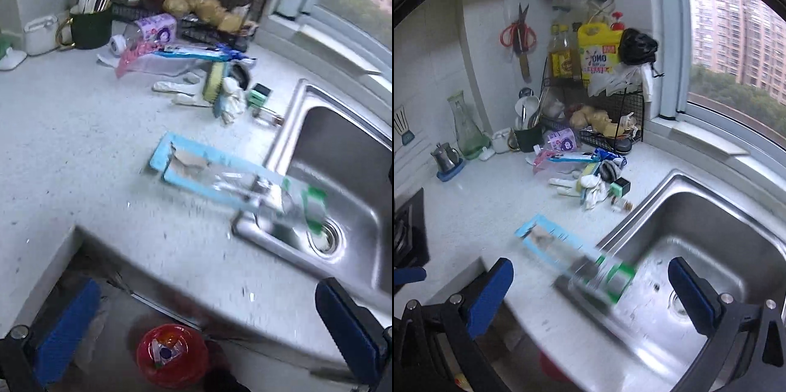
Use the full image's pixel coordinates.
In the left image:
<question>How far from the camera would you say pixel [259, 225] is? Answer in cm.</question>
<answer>27.4 cm from the camera.</answer>
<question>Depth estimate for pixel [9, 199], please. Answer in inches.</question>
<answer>I'd estimate 9.6 in.</answer>
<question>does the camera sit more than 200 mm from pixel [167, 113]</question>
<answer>yes</answer>
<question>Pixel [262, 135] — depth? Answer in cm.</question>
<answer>36.9 cm from the camera.</answer>
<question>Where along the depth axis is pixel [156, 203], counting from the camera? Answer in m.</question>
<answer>Roughly 0.279 m from the viewpoint.</answer>
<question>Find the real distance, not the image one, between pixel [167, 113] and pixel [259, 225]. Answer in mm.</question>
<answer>About 205 mm, straight-line.</answer>
